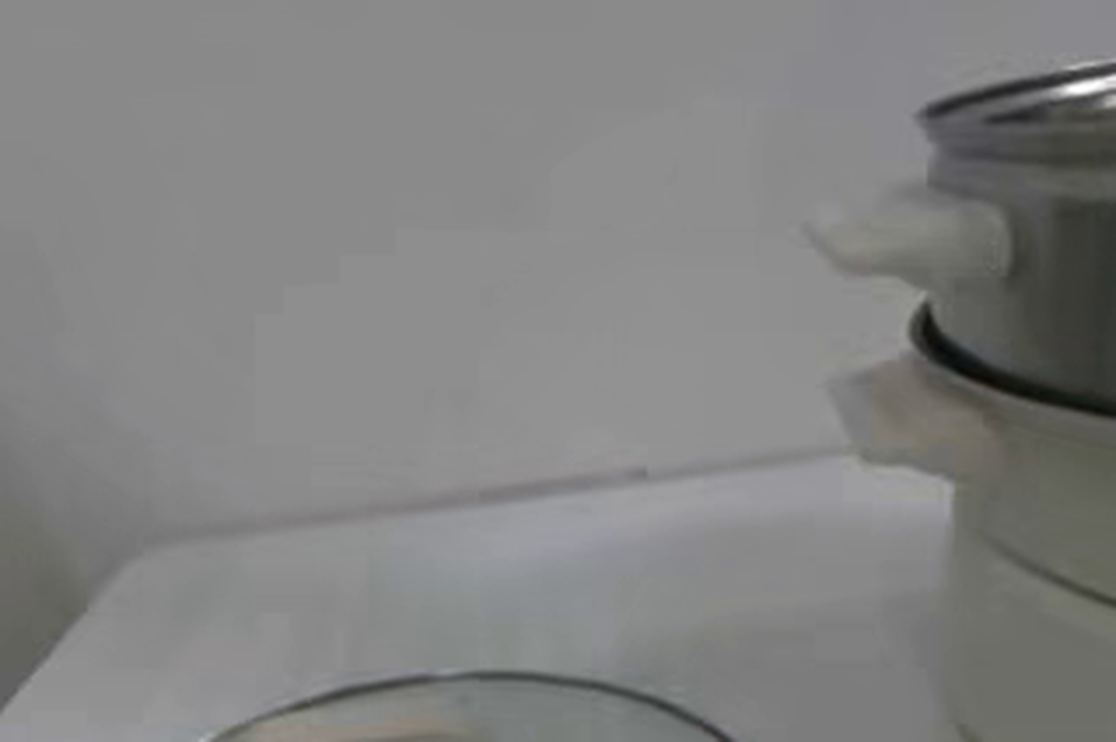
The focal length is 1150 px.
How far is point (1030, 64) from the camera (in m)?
0.636
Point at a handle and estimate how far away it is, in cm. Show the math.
Pixel: (935, 239)
Opposite edges: (809, 238), (1009, 238)
Apparent size = 1009 − 809 = 200 px
Real size ≈ 5.8 cm
Distance = focal length × real size ÷ apparent size = 1150 × 5.8 ÷ 200 = 33.4 cm
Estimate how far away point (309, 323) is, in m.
0.709
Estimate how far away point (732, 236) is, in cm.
67.8
